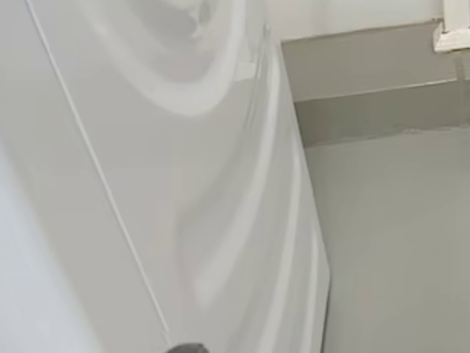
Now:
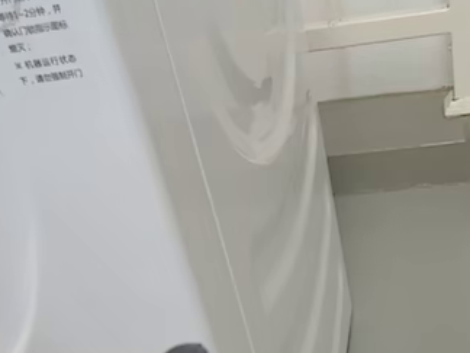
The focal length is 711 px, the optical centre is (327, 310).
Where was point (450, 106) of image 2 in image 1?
[440, 41]
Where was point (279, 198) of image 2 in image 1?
[220, 158]
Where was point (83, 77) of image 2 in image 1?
out of view
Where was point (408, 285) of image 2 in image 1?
[393, 247]
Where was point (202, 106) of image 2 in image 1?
[80, 41]
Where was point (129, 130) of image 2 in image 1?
out of view
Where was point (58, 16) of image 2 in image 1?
out of view
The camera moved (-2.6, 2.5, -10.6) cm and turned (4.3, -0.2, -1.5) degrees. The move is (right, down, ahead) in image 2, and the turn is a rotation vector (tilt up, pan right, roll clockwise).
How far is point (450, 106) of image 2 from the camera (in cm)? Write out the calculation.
Match in image 1: (440, 41)
Lens distortion: small
Corrected for the turn = (440, 41) rotated by (-4.3, 0.2, 1.5) degrees = (446, 103)
Disparity in x = 446 - 450 = -4 px, too small to triangulate
Depth by eye ≈ 127.7 cm
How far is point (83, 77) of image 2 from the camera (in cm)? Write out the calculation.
Match in image 1: out of view, so can't triangulate
Depth by eye ≈ 31.7 cm
